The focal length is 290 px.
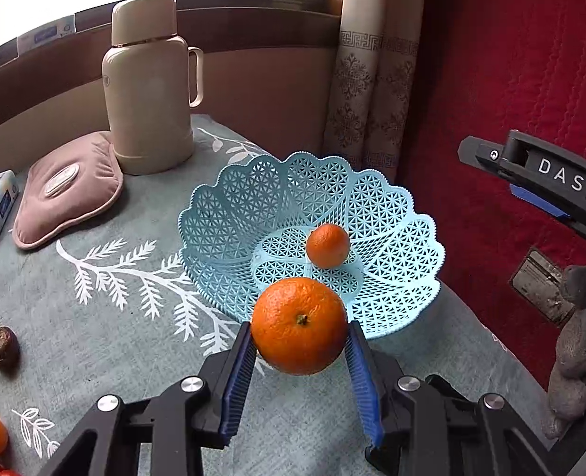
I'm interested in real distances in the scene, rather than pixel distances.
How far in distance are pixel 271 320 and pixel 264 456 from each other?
113 mm

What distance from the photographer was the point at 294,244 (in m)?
0.278

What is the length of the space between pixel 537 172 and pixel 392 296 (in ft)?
0.528

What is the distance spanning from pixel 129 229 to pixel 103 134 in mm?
229

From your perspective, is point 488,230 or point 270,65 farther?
point 488,230

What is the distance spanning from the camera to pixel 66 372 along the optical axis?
15.9cm

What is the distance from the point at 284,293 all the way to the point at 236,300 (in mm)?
106

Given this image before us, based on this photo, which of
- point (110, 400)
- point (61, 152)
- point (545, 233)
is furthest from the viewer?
point (545, 233)

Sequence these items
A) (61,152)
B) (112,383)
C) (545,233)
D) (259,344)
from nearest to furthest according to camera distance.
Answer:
(259,344)
(112,383)
(61,152)
(545,233)

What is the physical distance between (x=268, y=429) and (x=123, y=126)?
0.376 metres

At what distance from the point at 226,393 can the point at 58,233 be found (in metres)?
0.314

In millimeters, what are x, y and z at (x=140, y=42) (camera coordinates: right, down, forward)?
(-184, -239, 255)

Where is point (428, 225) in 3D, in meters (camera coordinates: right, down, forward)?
(0.122, -0.013, 0.241)

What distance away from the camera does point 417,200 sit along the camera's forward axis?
971mm

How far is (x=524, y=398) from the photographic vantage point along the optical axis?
16.3 cm

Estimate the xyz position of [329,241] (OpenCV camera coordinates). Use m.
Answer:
(0.030, 0.002, 0.241)

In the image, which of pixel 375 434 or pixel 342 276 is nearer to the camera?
pixel 375 434

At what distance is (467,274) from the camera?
2.897 ft

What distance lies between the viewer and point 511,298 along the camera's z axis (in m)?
0.754

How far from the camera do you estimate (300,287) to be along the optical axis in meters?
0.114

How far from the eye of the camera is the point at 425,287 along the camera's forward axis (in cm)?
20.3

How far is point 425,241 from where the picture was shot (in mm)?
239

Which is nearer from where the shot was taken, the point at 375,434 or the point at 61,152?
the point at 375,434
